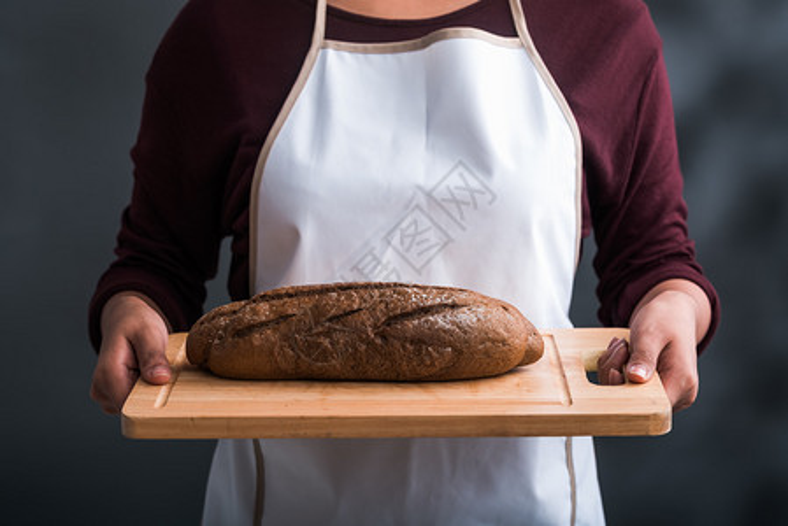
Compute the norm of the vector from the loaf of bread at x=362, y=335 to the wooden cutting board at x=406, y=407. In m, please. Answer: Approximately 0.079 meters.
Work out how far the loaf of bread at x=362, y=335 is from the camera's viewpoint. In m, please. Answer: Roughly 1.065 meters from the viewpoint.
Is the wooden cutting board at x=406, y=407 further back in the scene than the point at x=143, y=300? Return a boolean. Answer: false
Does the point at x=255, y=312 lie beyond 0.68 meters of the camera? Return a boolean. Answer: true
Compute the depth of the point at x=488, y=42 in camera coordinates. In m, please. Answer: 1.209 meters from the camera.
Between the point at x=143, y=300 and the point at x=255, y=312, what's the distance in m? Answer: About 0.156 meters apart.
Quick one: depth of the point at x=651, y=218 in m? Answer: 1.220 meters.
